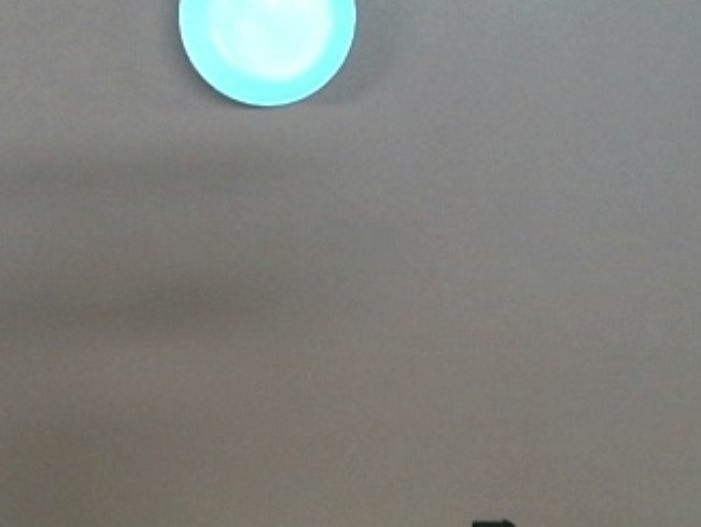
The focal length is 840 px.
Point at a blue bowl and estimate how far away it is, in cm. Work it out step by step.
Pixel: (268, 14)
Opposite edges: (180, 15), (354, 15)
Size in the image = 354 - 180 = 174 px
True size ≈ 12.2 cm
Distance from the camera = focal length * true size / size in the image = 840 * 12.2 / 174 = 58.9 cm
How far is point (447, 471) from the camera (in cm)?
69.0
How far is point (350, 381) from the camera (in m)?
0.674
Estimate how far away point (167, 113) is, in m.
0.627
